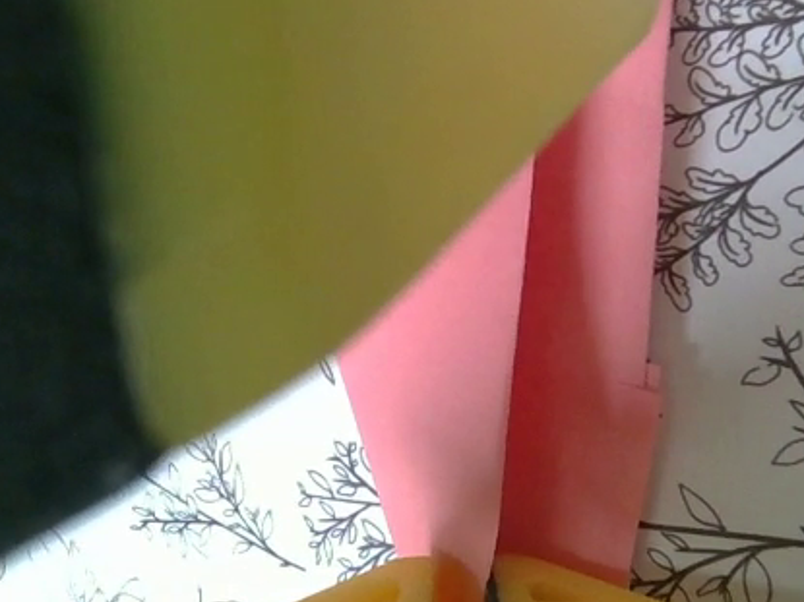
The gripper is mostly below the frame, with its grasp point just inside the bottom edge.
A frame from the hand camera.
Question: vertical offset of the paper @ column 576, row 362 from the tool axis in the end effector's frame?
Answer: 2.9 centimeters up.

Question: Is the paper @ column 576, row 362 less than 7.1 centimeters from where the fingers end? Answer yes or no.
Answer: Yes.

